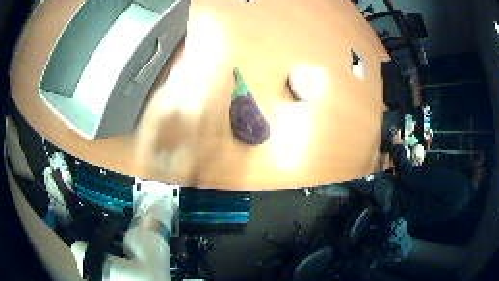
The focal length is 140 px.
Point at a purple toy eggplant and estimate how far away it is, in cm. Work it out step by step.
Pixel: (249, 114)
Opposite edges: (230, 116), (255, 102)
Size in the image = √((255 − 230)² + (116 − 102)²) = 29 px
Physical size ≈ 7.2 cm
Distance from the camera = focal length × physical size ÷ size in the image = 140 × 7.2 ÷ 29 = 34.8 cm
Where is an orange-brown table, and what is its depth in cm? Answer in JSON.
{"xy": [255, 35], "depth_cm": 43.1}
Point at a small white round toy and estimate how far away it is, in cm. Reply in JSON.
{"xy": [307, 81], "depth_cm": 45.7}
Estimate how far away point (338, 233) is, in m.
1.766
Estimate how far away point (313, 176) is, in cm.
55.1
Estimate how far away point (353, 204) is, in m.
1.879
